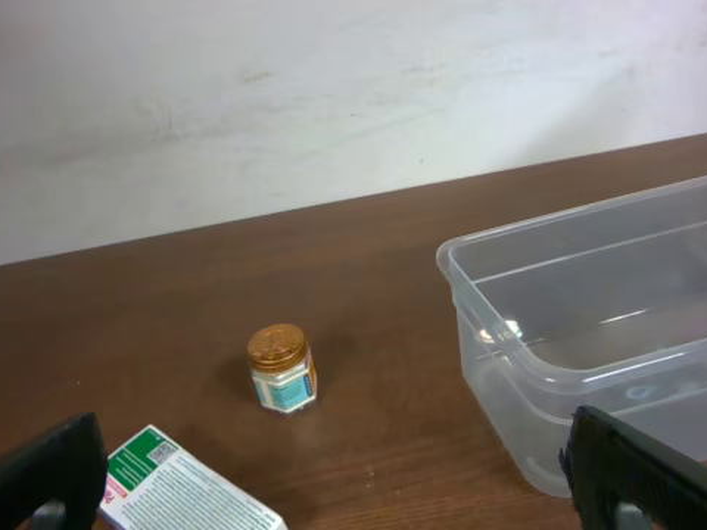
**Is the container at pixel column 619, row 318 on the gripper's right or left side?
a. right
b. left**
a

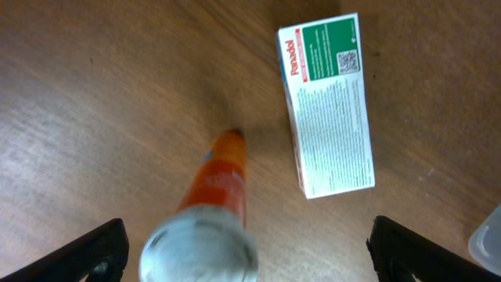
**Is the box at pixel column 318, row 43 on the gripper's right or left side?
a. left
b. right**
b

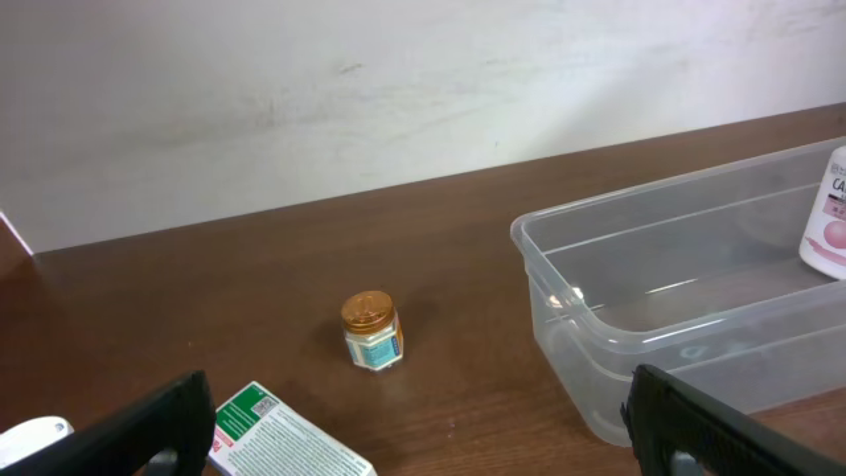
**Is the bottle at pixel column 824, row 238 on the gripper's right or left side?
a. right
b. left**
a

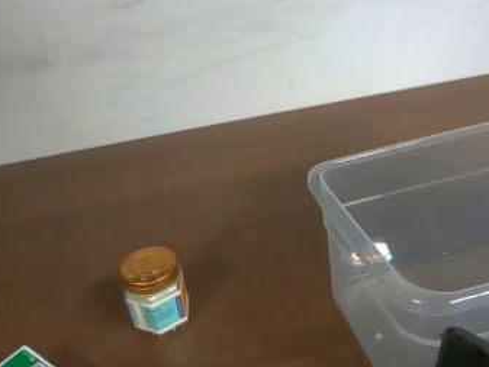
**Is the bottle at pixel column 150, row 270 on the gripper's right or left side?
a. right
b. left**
b

